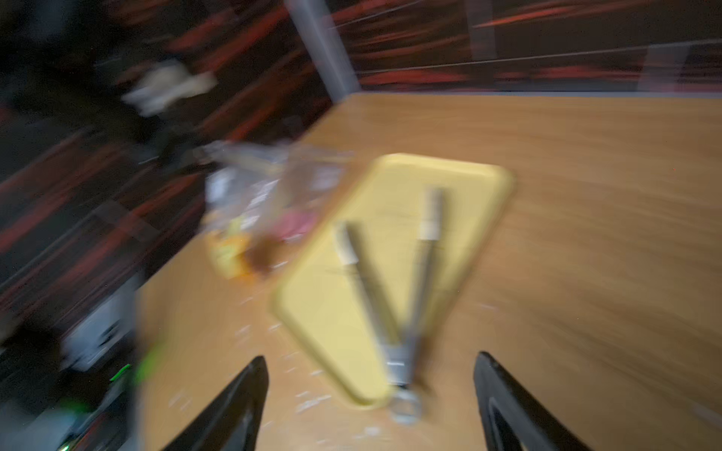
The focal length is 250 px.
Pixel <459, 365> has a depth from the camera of 8.7 in.
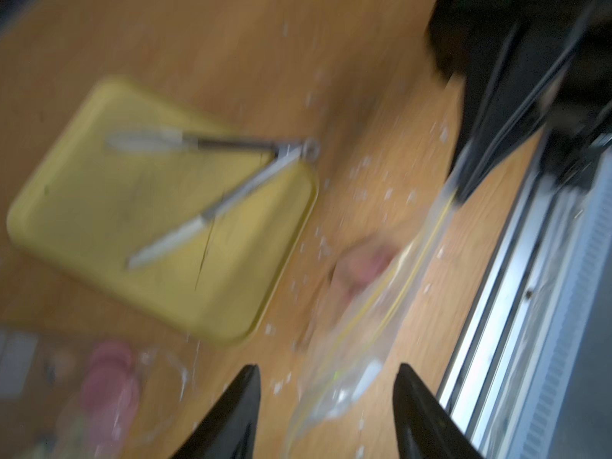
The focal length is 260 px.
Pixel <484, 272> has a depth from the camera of 12.2 in.
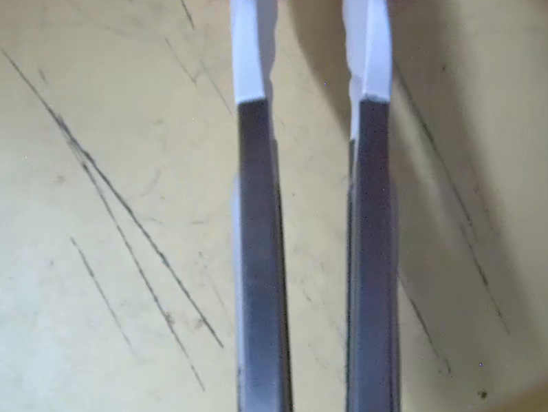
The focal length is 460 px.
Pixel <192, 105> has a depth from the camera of 6.4 in.
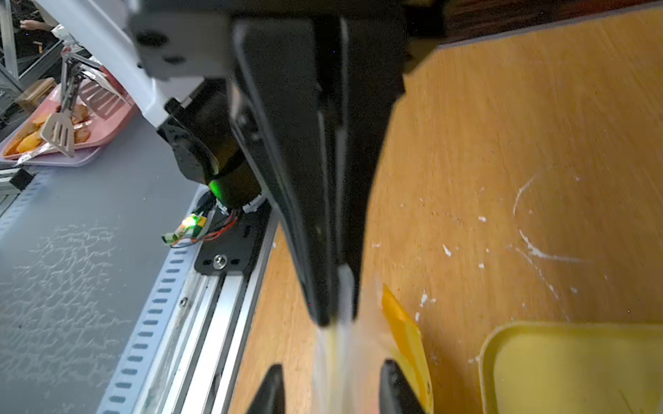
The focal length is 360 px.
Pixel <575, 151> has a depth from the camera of 14.1 in.
